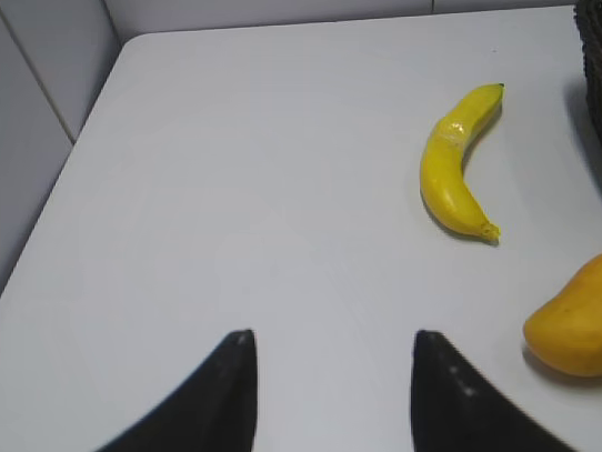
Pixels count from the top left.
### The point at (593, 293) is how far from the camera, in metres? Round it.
0.35 m

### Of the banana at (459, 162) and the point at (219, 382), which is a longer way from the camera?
the banana at (459, 162)

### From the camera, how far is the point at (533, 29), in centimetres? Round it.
66 cm

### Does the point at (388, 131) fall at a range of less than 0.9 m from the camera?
yes

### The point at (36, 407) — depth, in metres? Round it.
0.38 m

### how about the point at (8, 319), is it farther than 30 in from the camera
no

